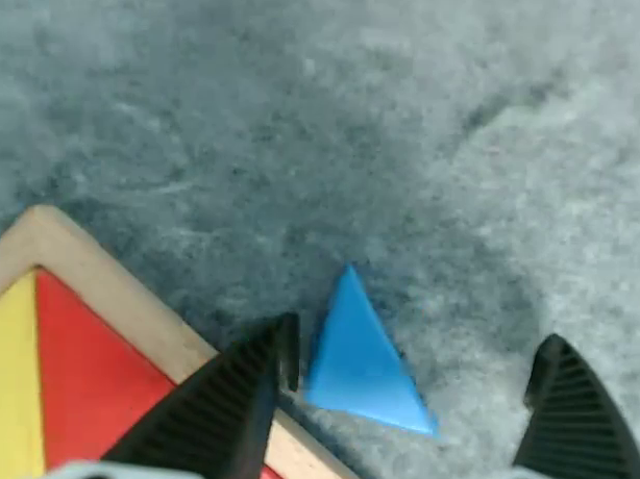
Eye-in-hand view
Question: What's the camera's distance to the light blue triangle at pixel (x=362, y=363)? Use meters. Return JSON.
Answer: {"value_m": 0.110}

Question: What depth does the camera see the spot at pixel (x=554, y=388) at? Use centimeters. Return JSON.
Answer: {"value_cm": 9.4}

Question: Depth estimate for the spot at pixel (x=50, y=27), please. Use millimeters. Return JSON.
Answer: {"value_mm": 111}

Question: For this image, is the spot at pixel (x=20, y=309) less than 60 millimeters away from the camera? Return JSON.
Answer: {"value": false}

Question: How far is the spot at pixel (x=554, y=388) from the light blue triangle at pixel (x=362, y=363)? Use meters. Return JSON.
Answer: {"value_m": 0.040}

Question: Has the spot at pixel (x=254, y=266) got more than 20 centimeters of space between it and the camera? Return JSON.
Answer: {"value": false}

